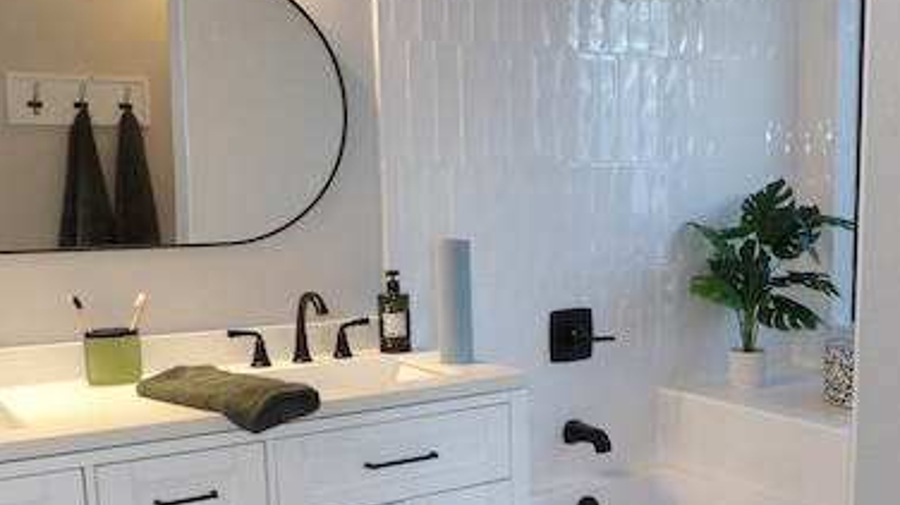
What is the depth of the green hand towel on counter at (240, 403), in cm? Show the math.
Opposite edges: (139, 381), (314, 413)
Physical size ≈ 32.9 cm
Size in the image = √((314 − 139)² + (413 − 381)²) = 178 px
Focal length ≈ 1160 px
Distance = focal length × physical size / size in the image = 1160 × 32.9 / 178 = 214.4 cm
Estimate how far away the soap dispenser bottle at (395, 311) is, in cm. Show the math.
Opposite edges: (392, 269), (395, 353)
Physical size ≈ 20.2 cm
Size in the image = √((395 − 392)² + (353 − 269)²) = 84 px
Distance = focal length × physical size / size in the image = 1160 × 20.2 / 84 = 279.0 cm
